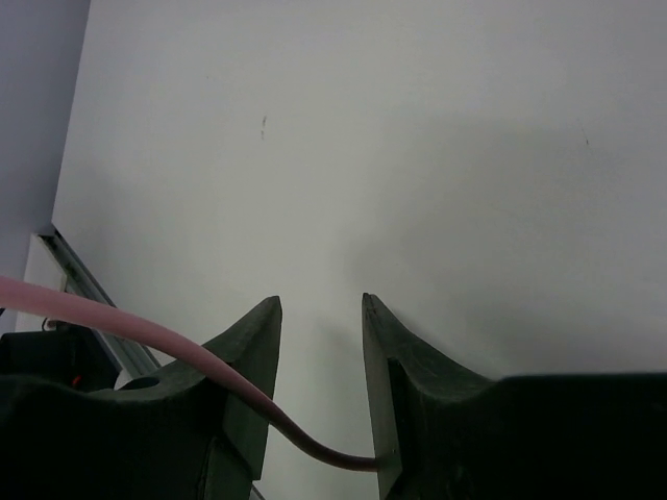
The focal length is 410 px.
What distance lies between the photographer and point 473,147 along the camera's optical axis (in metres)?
0.15

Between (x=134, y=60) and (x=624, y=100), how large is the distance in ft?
1.36

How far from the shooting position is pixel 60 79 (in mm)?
565

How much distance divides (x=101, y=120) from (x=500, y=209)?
457mm

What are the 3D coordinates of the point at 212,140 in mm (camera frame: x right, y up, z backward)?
(-85, 78, -282)

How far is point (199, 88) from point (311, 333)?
8.16 inches

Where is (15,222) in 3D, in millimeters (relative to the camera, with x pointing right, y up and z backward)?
(-462, 44, -587)

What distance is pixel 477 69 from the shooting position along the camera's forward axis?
6.03 inches

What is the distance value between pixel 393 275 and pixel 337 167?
62 mm

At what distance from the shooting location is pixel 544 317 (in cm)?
13.1

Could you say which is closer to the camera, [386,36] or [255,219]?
[386,36]

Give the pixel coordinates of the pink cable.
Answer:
[156,335]

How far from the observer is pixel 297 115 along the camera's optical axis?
222 millimetres

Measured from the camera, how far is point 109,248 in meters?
0.40

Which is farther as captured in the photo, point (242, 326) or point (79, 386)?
point (79, 386)

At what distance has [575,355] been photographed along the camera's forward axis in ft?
0.41

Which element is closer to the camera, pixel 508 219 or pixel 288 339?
pixel 508 219

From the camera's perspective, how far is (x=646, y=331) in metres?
0.11
